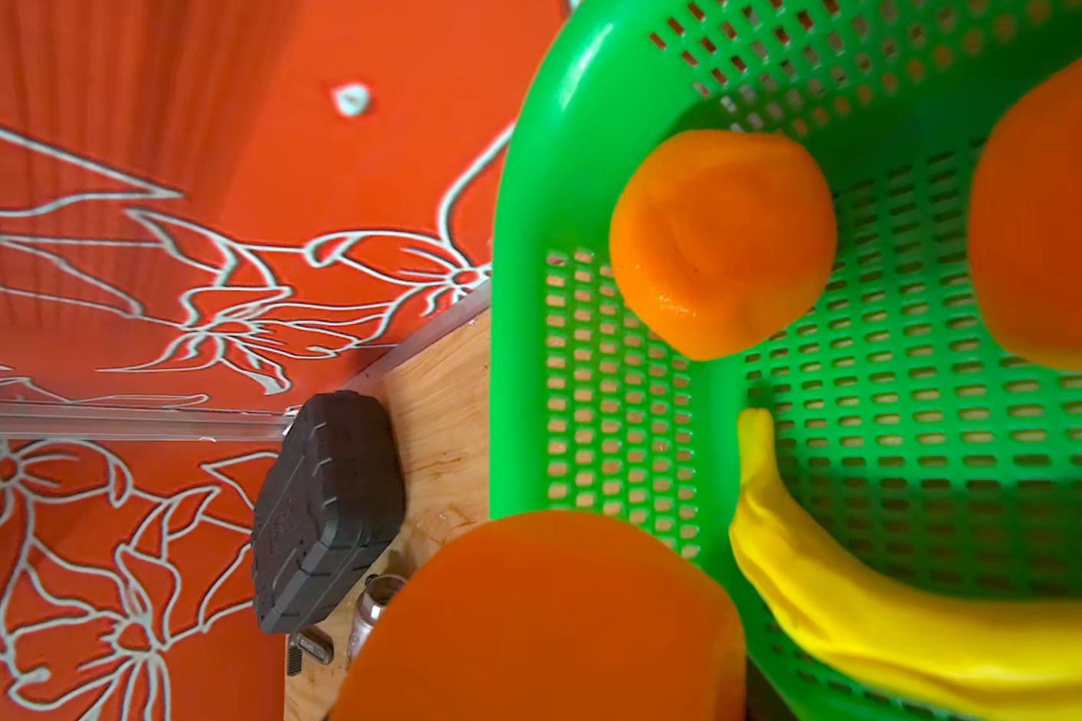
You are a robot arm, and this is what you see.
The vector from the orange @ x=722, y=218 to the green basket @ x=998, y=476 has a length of 4.2 inches.
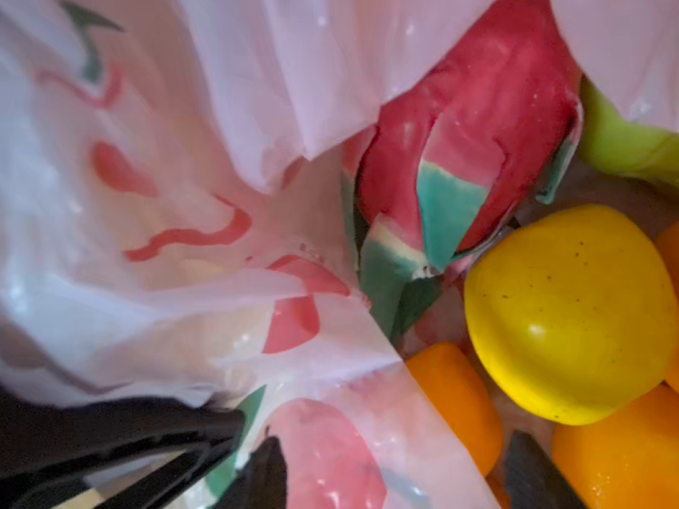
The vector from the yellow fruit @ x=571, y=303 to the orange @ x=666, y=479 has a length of 2.9 inches.
